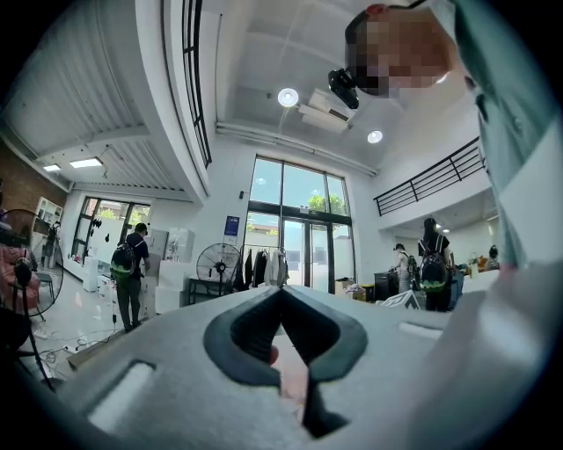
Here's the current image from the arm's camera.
(1) I'd like to know which is nearer the camera: the surface at (258, 250) or the surface at (369, 129). Format: JSON
Solution: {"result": "surface at (258, 250)"}
(2) How do the surface at (289, 100) and the surface at (302, 112) compare, which is closer to the camera? Format: JSON
Solution: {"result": "surface at (289, 100)"}
(3) How far does the surface at (237, 258) lie from the point of view of this shot (m)? No need to be exact. Format: JSON
Solution: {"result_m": 2.7}
